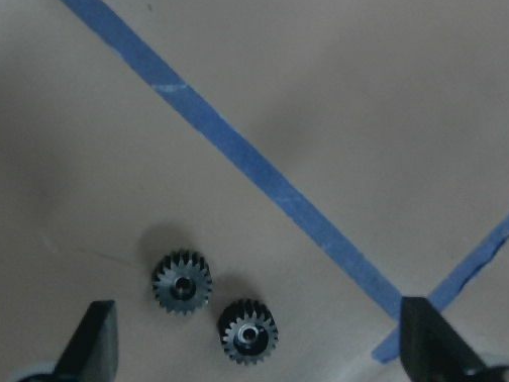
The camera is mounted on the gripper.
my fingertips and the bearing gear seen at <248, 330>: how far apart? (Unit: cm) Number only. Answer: 2.5
